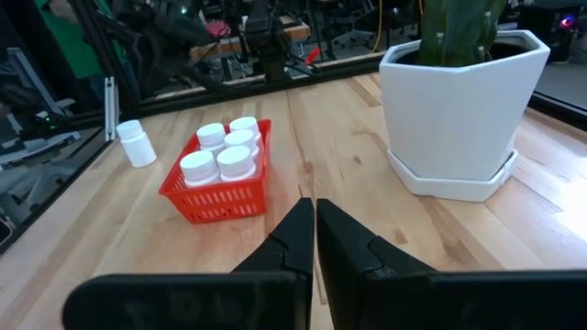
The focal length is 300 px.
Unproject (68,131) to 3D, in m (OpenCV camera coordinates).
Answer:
(-0.552, -0.078, 0.728)

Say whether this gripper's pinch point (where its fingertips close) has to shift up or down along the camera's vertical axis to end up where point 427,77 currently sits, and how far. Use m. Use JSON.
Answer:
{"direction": "up", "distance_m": 0.090}

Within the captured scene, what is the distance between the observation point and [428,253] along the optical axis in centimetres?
25.6

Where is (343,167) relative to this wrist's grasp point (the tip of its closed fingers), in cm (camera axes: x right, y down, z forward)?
(5.7, -1.3, 28.3)

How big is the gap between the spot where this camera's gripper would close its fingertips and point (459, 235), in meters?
0.21

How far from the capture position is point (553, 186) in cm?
29.5

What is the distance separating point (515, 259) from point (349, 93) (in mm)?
449

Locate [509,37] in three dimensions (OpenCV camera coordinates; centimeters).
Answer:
(21.1, -12.2, 28.6)

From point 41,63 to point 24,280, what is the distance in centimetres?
332.2

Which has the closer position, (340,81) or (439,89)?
(439,89)

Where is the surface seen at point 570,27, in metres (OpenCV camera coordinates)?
(2.470, -1.208, 2.629)

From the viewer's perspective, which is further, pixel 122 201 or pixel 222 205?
pixel 122 201

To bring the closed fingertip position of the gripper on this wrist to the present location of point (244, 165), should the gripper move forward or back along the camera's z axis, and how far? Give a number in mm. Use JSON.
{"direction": "forward", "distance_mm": 197}

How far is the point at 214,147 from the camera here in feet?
1.15

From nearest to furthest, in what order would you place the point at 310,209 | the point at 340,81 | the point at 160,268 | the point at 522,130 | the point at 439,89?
the point at 310,209 < the point at 439,89 < the point at 160,268 < the point at 522,130 < the point at 340,81

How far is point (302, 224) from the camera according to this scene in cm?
8.1

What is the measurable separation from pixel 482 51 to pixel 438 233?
16.3 centimetres

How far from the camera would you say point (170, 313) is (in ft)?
0.11

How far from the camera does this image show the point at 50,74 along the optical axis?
2762mm

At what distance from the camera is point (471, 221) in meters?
0.28

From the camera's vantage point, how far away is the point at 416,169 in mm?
312

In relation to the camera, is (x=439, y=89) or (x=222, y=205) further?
(x=222, y=205)

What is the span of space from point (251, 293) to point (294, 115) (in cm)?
54.3

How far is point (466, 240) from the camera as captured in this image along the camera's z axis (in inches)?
10.22

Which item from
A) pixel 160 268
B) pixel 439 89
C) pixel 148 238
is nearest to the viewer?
pixel 439 89

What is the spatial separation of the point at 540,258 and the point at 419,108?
6.04 inches

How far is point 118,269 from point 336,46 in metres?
4.54
